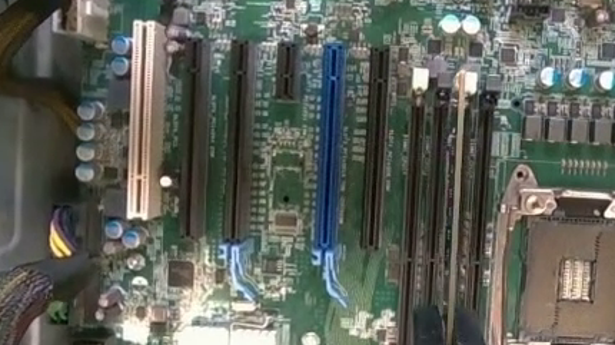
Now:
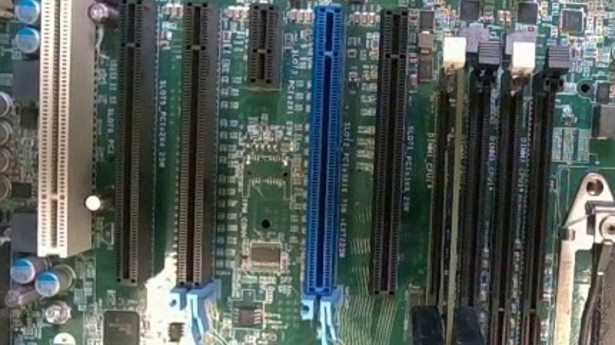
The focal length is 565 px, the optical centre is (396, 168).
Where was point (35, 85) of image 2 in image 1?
[125, 97]
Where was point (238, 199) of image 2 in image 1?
[266, 181]
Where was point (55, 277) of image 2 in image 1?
[136, 234]
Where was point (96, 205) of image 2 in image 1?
[168, 183]
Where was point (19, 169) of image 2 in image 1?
[110, 157]
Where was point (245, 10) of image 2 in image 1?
[273, 45]
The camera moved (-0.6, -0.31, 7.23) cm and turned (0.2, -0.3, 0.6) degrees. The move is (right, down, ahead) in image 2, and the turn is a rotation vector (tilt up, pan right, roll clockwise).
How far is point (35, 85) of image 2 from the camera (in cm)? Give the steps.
In image 1: (125, 97)
Lens distortion: small
With the camera's turn undone = (125, 97) rotated by (-0.2, 0.3, -0.6) degrees = (128, 102)
Parallax in x = 128 − 35 = 93 px
Pixels from centre = 128 − 396 = -268 px
Depth = (focal length × move right − pixels from centre × move ahead) ÷ parallax = (565 × (-0.6) − (-268) × 7.23) ÷ 93 = (-339 − (-1937.64)) ÷ 93 = 1598.64 ÷ 93 = 17.2 cm
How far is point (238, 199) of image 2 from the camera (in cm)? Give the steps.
In image 1: (266, 181)
Lens distortion: small
With the camera's turn undone = (266, 181) rotated by (-0.2, 0.3, -0.6) degrees = (269, 184)
Parallax in x = 269 − 238 = 31 px
Pixels from centre = 269 − 396 = -127 px
Depth = (focal length × move right − pixels from centre × move ahead) ÷ parallax = (565 × (-0.6) − (-127) × 7.23) ÷ 31 = (-339 − (-918.21)) ÷ 31 = 579.21 ÷ 31 = 18.7 cm
